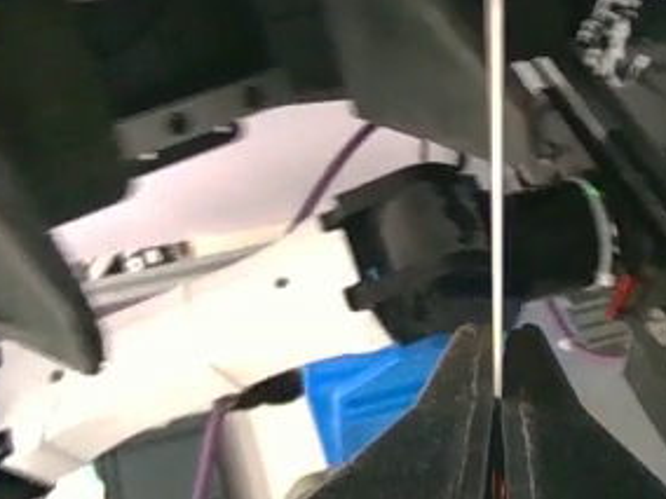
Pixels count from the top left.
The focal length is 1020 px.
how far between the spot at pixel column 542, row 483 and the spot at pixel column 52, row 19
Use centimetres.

17.3

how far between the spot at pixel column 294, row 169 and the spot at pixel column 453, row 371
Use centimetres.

74.8

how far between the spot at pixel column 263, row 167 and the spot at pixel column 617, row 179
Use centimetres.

38.5

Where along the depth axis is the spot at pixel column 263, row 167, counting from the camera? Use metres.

0.859

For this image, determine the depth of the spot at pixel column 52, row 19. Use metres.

0.224

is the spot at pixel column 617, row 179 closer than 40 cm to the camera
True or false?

False

